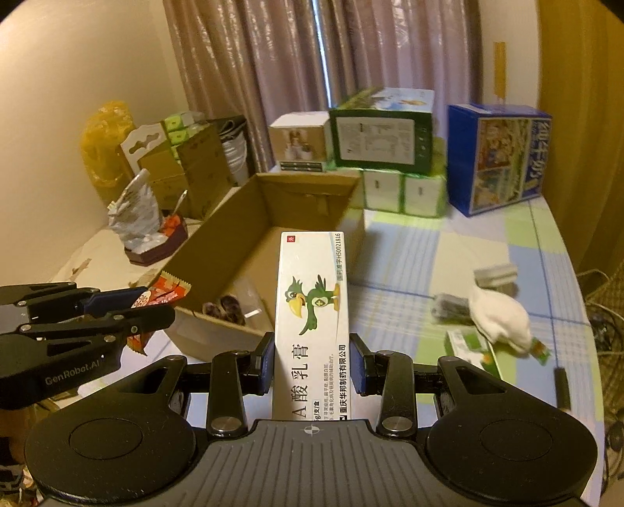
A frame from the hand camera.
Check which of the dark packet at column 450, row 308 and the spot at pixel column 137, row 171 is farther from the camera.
spot at pixel column 137, row 171
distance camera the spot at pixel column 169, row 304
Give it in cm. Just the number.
19.2
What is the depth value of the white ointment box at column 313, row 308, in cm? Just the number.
14.0
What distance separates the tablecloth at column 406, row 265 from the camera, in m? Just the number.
0.491
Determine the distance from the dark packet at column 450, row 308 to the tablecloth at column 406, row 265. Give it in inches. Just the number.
5.0
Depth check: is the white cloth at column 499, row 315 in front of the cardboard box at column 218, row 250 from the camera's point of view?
Yes
